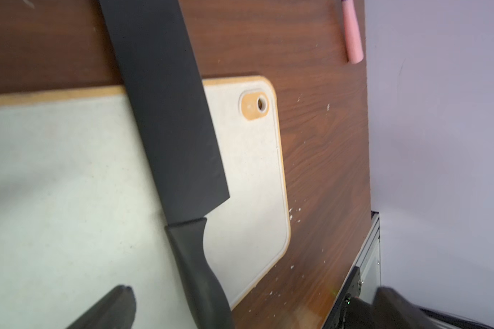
sideways and vertical correction to aim the gripper at the cutting board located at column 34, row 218? left by 109 mm and up by 7 mm
Would the gripper still be short of the cutting board after advancing 10 mm in the direction it points? Return a boolean. true
